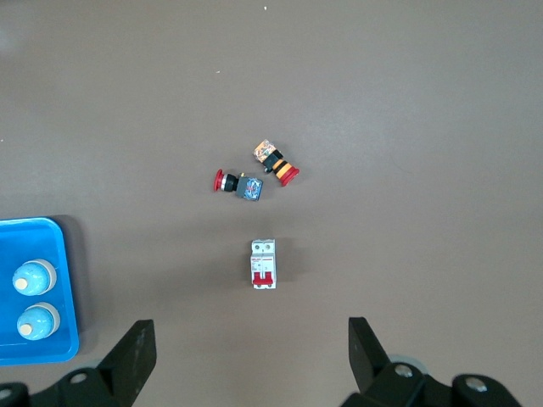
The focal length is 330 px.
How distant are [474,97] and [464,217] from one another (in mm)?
198

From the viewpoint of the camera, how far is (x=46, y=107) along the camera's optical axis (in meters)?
0.57

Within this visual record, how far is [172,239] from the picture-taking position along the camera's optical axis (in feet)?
1.90

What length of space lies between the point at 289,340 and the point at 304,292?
3.71 inches

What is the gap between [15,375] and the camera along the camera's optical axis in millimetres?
624

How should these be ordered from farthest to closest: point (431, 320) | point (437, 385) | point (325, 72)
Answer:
point (431, 320), point (325, 72), point (437, 385)

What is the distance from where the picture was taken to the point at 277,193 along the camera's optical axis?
56.2 cm

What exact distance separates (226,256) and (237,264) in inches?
0.96

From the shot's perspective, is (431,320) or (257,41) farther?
(431,320)

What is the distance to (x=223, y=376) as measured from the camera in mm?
602

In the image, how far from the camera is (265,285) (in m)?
0.53

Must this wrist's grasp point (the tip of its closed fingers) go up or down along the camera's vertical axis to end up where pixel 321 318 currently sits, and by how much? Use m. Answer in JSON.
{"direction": "down", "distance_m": 0.142}

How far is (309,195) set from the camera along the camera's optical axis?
559 millimetres

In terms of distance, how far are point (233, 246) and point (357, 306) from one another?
0.793ft

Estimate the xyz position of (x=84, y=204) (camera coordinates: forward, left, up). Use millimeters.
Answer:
(581, 337, 0)

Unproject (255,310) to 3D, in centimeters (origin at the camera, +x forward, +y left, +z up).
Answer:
(58.5, 3.1, -18.9)

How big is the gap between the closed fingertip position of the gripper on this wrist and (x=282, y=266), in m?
0.41

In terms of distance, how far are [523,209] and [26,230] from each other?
86.5cm

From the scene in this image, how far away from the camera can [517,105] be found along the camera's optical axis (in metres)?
0.53

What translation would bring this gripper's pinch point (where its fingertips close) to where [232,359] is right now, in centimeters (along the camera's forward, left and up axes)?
(43.4, 6.5, -22.4)

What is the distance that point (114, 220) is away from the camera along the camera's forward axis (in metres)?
0.58

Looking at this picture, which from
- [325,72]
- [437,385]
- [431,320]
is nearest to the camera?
[437,385]

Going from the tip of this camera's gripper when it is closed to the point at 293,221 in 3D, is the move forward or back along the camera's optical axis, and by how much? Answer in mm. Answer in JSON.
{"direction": "forward", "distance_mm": 402}

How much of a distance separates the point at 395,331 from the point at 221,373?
32.5cm

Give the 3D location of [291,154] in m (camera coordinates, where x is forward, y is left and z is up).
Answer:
(0.554, -0.030, 0.084)

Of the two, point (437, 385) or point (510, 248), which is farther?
point (510, 248)
